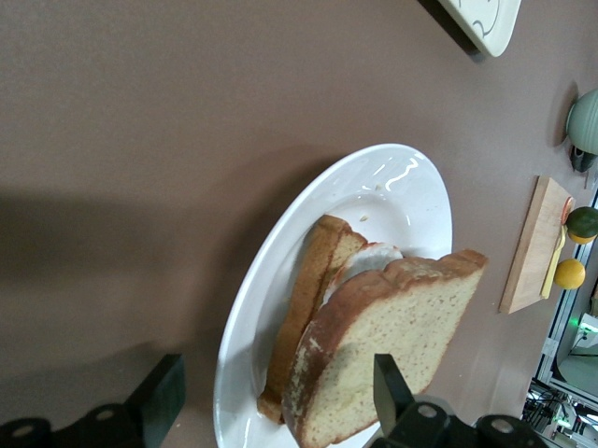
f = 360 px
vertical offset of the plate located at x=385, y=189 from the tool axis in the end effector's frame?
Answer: Around 8.1 cm up, I think.
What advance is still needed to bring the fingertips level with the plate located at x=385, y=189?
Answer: Roughly 7.2 cm.
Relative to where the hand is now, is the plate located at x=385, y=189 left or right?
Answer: The answer is right.
